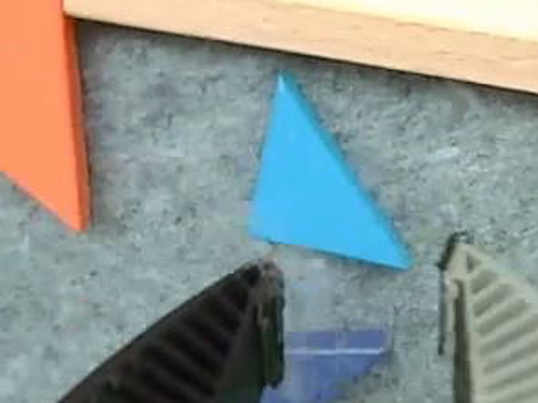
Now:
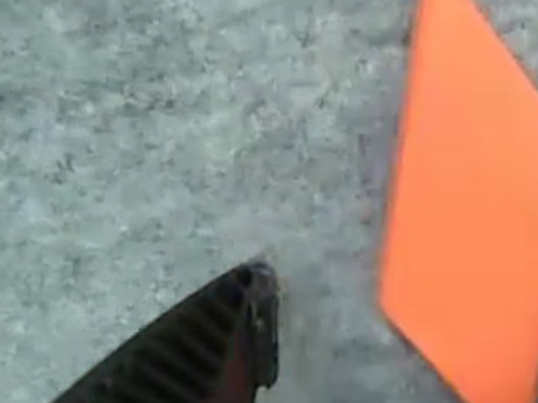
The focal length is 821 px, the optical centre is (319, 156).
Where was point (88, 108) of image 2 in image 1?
out of view
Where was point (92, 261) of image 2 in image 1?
out of view
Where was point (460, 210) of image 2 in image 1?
out of view
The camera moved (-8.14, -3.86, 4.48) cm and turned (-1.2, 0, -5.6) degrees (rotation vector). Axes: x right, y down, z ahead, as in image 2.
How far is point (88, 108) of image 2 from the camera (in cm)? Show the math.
In image 1: out of view, so can't triangulate
Estimated depth ≈ 11.9 cm
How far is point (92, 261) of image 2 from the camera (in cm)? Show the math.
In image 1: out of view, so can't triangulate
Estimated depth ≈ 12.8 cm
